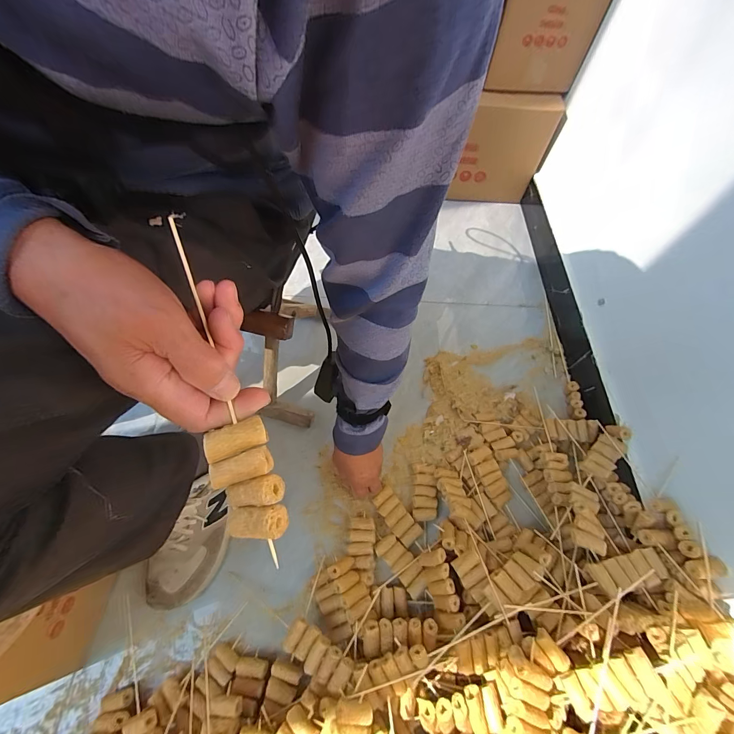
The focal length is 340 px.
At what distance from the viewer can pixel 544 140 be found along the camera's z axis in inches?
32.30

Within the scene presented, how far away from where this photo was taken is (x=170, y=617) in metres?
0.488

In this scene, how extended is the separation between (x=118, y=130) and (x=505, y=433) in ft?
2.042

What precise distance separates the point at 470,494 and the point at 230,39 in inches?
23.45

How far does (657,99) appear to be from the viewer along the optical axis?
530 mm

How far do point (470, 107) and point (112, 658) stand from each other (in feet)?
2.370

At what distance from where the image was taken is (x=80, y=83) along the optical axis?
0.169 m

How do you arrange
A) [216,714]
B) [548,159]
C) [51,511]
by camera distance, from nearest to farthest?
[51,511], [216,714], [548,159]

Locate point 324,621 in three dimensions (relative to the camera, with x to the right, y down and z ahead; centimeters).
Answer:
(-6.1, 36.0, 48.8)

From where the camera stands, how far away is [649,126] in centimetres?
54.3

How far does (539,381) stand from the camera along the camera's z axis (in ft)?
2.292

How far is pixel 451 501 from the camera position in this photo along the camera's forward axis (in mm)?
526

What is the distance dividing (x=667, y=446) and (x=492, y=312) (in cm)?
39.7

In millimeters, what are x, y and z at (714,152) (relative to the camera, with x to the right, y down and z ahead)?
(435, -269, 431)

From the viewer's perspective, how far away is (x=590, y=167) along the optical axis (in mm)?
671

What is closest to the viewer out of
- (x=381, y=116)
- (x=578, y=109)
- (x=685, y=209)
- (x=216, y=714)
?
(x=381, y=116)

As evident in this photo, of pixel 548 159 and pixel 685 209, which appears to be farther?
pixel 548 159

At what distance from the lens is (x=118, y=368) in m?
0.176

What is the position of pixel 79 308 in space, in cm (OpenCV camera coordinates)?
(-13.9, -2.9, 16.7)

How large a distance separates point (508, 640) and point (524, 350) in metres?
0.512

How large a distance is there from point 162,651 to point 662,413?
798mm

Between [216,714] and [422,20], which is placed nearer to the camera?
[422,20]
